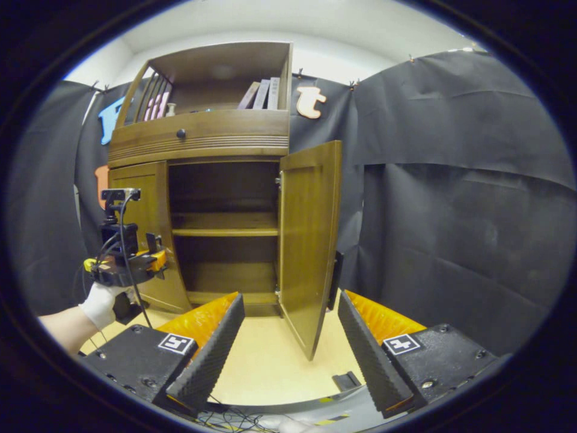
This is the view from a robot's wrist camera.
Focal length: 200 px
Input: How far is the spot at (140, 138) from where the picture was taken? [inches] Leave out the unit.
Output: 15.3
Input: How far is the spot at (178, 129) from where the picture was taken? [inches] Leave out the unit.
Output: 16.3
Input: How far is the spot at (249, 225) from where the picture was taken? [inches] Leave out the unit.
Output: 23.9
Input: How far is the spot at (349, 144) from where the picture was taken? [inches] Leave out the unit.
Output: 45.5
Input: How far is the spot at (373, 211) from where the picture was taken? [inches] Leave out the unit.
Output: 42.5
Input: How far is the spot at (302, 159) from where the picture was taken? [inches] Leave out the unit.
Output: 13.2
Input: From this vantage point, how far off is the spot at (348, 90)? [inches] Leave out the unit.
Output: 42.6
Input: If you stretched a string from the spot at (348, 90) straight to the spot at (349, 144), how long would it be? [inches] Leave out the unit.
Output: 20.4
